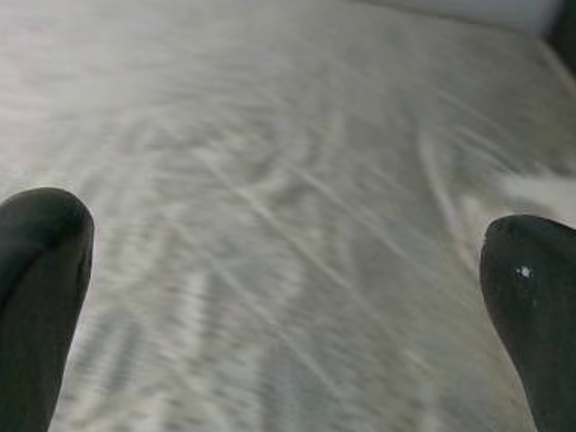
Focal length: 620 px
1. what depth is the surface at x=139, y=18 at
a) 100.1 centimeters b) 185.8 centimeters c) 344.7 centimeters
a
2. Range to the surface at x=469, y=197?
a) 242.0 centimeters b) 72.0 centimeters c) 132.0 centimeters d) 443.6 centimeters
b
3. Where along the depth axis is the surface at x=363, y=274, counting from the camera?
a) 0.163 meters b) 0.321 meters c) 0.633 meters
c
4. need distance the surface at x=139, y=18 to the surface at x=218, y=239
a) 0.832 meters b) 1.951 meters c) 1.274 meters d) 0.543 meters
d
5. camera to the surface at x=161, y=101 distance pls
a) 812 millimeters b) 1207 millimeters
a
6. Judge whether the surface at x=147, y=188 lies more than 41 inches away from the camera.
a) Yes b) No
b
